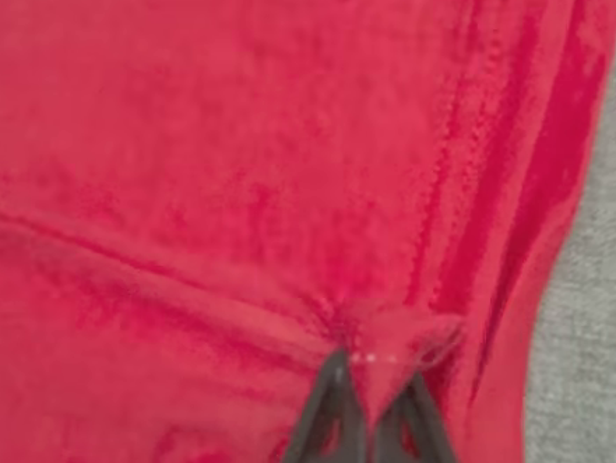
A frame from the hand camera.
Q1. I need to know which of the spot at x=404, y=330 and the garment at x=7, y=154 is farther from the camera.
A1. garment at x=7, y=154

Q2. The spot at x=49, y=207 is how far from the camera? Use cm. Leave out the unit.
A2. 12.9

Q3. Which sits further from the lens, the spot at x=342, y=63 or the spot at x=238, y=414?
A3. spot at x=342, y=63

